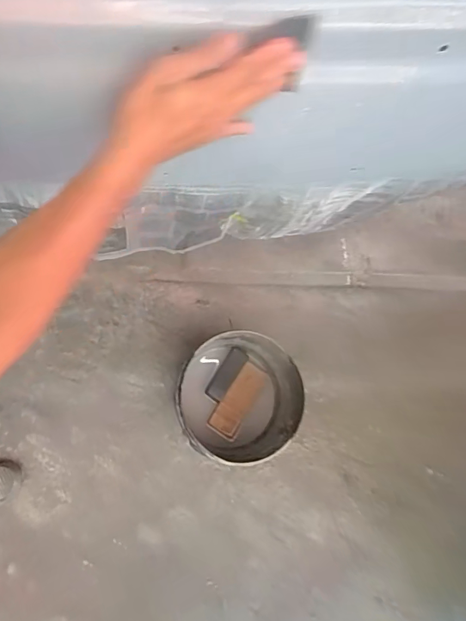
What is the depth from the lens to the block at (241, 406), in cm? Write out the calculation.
Opposite edges: (258, 367), (219, 435)
Actual size across the view ≈ 22.4 cm
Size in the image = √((258 - 219)² + (435 - 367)²) = 78 px
Focal length ≈ 430 px
Depth = focal length × actual size / size in the image = 430 × 22.4 / 78 = 123.5 cm
